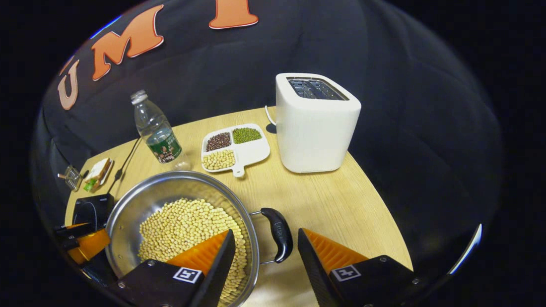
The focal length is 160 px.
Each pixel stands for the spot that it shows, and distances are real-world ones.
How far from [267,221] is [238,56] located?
564mm

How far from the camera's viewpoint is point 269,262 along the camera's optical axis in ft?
0.54

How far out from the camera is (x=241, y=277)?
141 millimetres

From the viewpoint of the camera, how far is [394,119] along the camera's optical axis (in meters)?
0.49

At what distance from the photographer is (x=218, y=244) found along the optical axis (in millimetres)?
105

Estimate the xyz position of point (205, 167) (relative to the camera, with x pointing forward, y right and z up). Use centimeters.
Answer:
(30.8, -14.1, -3.1)

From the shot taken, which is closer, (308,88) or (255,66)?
(308,88)

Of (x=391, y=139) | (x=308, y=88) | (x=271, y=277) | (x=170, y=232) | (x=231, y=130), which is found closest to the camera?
(x=271, y=277)

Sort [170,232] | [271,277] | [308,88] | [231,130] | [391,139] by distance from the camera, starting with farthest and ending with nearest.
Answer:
[391,139], [231,130], [308,88], [170,232], [271,277]

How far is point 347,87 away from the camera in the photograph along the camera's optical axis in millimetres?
594

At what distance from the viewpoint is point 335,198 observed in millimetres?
256

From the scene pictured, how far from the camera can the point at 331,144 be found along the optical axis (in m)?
0.24

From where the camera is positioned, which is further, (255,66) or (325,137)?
(255,66)

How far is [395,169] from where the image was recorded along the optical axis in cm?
53.6

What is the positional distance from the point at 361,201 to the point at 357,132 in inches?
21.03

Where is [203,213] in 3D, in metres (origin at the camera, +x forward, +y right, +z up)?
(0.223, -0.112, -0.109)

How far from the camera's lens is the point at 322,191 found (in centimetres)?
27.1

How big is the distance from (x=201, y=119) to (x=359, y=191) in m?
0.60

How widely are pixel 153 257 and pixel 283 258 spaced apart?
21.8cm

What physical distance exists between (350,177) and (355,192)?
4.1cm

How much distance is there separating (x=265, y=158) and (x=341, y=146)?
0.16 m

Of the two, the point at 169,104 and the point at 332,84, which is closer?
the point at 332,84

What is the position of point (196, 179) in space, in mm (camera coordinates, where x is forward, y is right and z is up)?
(217, -116, -43)
